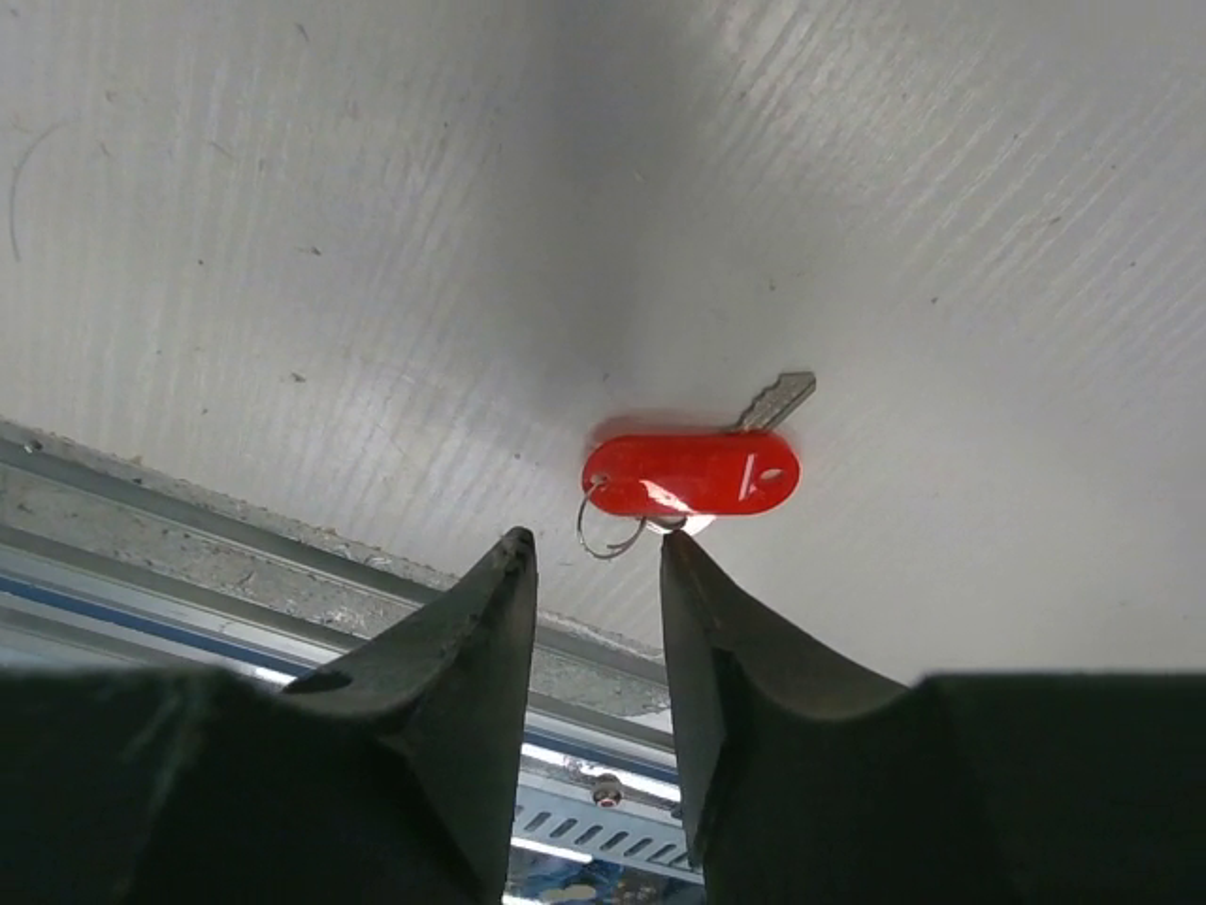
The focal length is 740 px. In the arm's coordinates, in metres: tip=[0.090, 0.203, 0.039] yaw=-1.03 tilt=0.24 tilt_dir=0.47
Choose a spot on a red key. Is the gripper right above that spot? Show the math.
Red key: pixel (643, 472)
Going straight down, the gripper lands at: (598, 489)
Error right in the picture ~ 0.010 m
Error up in the picture ~ 0.005 m
Picture right, in the arm's axes = (cos(yaw), sin(yaw)) = (cos(-1.03), sin(-1.03)) = (0.515, -0.857)
Picture up, in the arm's axes = (-sin(yaw), cos(yaw)) = (0.857, 0.515)
Move = error right * picture right + error up * picture up = 0.010 * (0.515, -0.857) + 0.005 * (0.857, 0.515) = (0.009, -0.006) m
Goal = tip + move = (0.090, 0.203) + (0.009, -0.006) = (0.099, 0.197) m
Distance to move = sqrt(0.009**2 + (-0.006)**2) = 0.011 m
Lined up (within 0.02 m)? 0.011 < 0.02, so yes
